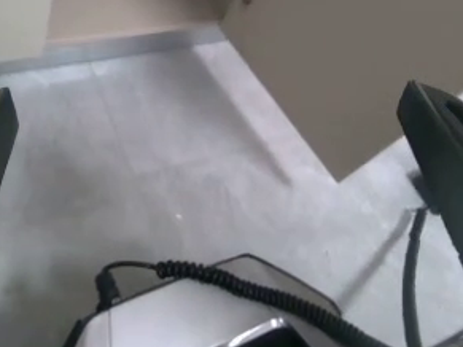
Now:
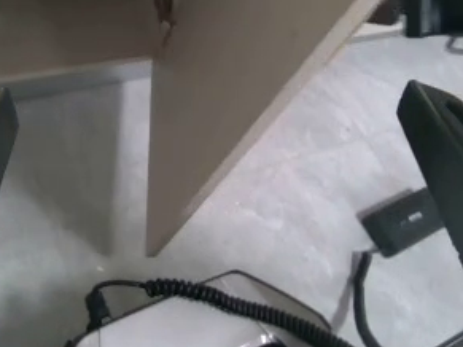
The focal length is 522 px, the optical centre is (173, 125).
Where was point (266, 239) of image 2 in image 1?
[325, 195]
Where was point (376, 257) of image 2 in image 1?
[428, 213]
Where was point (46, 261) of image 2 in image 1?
[129, 209]
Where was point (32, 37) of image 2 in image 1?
[113, 0]
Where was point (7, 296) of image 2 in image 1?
[96, 239]
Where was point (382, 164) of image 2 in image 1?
hidden
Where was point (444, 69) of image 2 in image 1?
out of view
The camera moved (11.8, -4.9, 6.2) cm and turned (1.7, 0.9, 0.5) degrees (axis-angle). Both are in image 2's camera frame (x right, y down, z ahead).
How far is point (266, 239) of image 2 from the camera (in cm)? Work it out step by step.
Match in image 1: (325, 195)
Lens distortion: small
With the camera's turn undone = (325, 195) rotated by (-1.7, -0.9, -0.5) degrees = (317, 209)
Parallax in x = 317 - 266 = 51 px
Pixels from centre = 317 - 173 = 144 px
Depth = (focal length × move right - pixels from centre × move ahead) / parallax = (522 × 11.8 - 144 × 6.2) / 51 = (6159.6 - 892.8) / 51 = 5266.8 / 51 = 103.3 cm
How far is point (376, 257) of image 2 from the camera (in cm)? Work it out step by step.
Match in image 1: (428, 213)
Lens distortion: small
With the camera's turn undone = (428, 213) rotated by (-1.7, -0.9, -0.5) degrees = (420, 226)
Parallax in x = 420 - 376 = 44 px
Pixels from centre = 420 - 173 = 247 px
Depth = (focal length × move right - pixels from centre × move ahead) / parallax = (522 × 11.8 - 247 × 6.2) / 44 = (6159.6 - 1531.4) / 44 = 4628.2 / 44 = 105.2 cm
